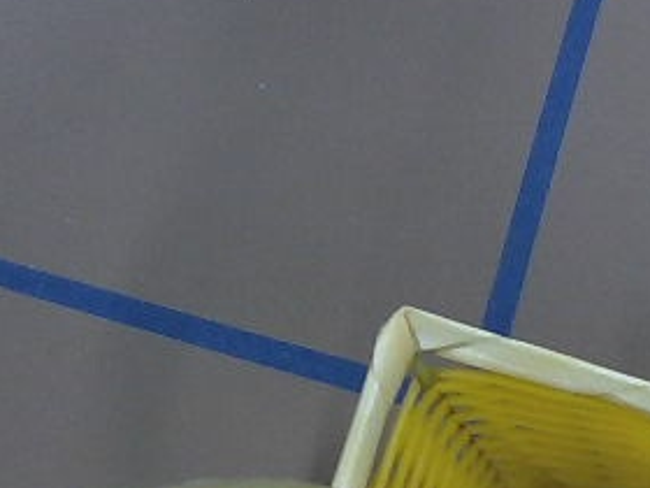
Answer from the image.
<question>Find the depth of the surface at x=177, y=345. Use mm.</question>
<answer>388mm</answer>
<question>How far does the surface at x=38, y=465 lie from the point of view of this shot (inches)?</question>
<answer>15.2in</answer>
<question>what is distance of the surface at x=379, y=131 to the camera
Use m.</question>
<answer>0.399m</answer>
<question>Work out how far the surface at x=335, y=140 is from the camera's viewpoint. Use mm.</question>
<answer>402mm</answer>
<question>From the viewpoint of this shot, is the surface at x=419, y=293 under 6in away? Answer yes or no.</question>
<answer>no</answer>
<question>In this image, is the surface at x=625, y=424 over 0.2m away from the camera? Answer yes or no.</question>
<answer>yes</answer>
